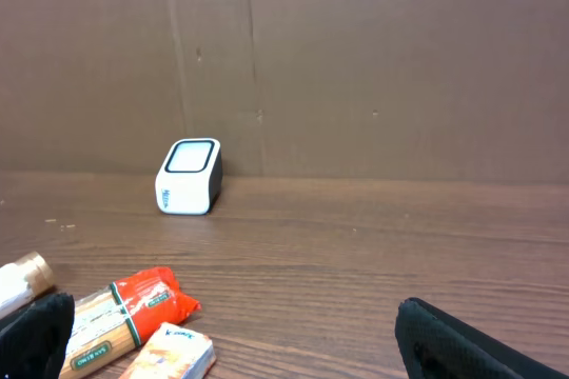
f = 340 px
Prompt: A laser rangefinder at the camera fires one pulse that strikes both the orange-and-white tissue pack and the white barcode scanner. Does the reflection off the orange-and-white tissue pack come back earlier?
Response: yes

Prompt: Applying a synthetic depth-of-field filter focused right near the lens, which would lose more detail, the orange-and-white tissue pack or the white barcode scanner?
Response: the white barcode scanner

